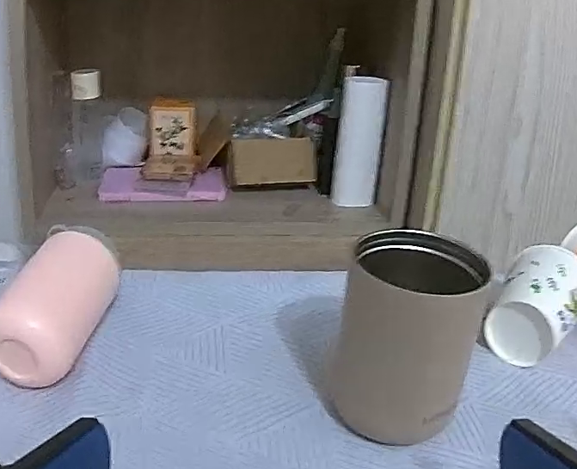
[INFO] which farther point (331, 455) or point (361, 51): point (361, 51)
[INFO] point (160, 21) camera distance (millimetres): 941
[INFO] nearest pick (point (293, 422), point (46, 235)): point (293, 422)
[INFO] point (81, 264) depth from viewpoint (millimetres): 390
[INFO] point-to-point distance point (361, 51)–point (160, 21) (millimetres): 312
